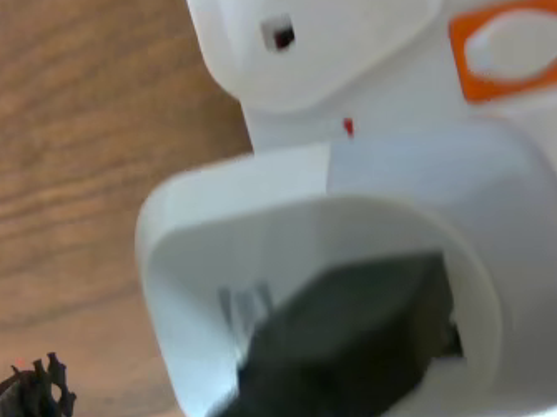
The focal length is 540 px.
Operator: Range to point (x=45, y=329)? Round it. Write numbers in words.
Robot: eighteen centimetres
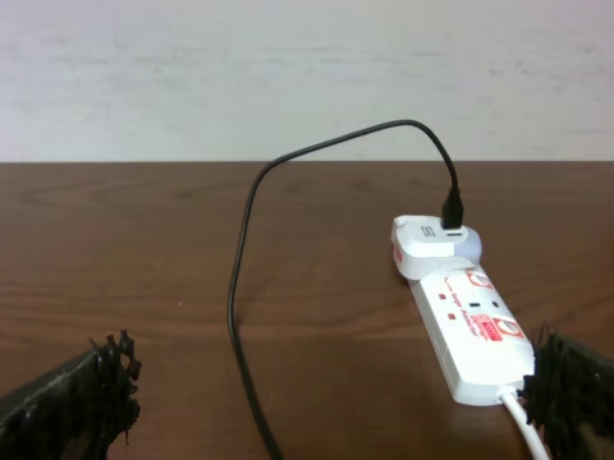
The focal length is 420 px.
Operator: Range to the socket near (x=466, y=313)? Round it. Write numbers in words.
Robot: thirty-one centimetres
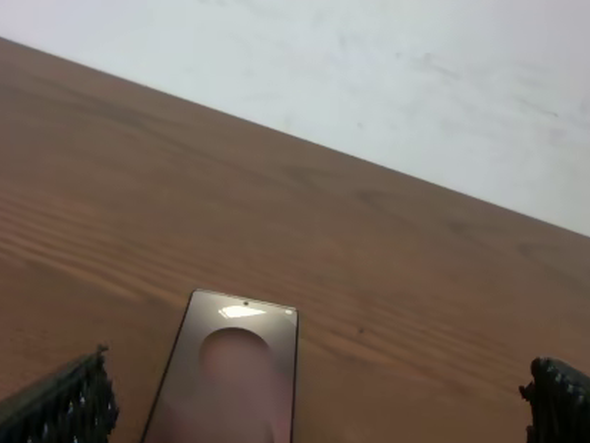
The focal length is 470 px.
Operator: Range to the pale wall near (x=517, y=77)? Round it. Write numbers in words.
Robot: fifty-four centimetres
